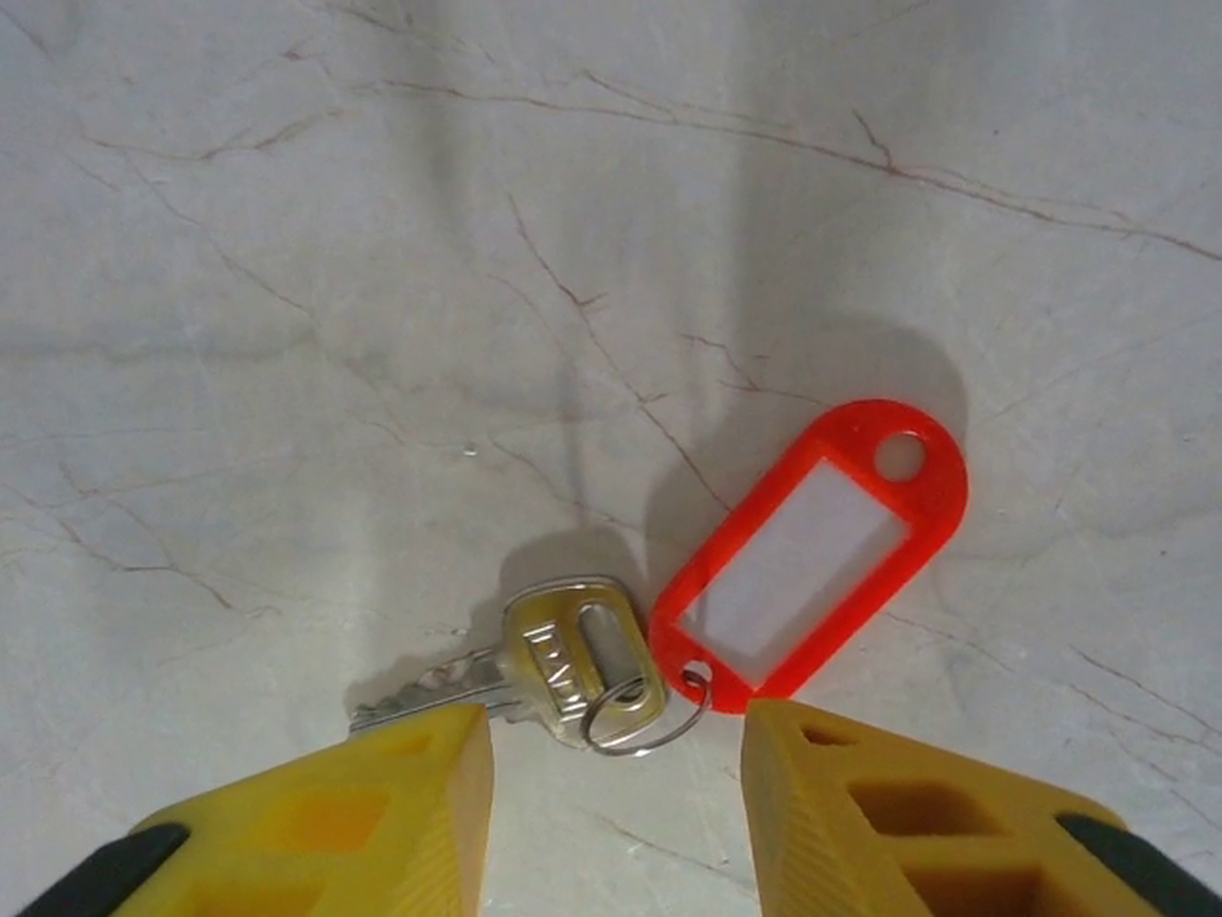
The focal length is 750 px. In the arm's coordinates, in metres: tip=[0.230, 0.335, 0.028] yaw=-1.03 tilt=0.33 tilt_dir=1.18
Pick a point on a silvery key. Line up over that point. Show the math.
Silvery key: at (569, 654)
Going straight down, the gripper lands at: (633, 689)
Offset right in the picture ≈ -0.009 m
Offset up in the picture ≈ 0.006 m
Picture right, in the arm's axes = (cos(yaw), sin(yaw)) = (cos(-1.03), sin(-1.03)) = (0.515, -0.857)
Picture up, in the arm's axes = (-sin(yaw), cos(yaw)) = (0.857, 0.515)
Move = offset right · picture right + offset up · picture up = -0.009 · (0.515, -0.857) + 0.006 · (0.857, 0.515) = (0.001, 0.011) m
Target = tip + move = (0.230, 0.335) + (0.001, 0.011) = (0.231, 0.346) m
Length of the move = √(0.001² + 0.011²) = 0.011 m
Lined up already (within 0.02 m)? 0.011 < 0.02, so yes
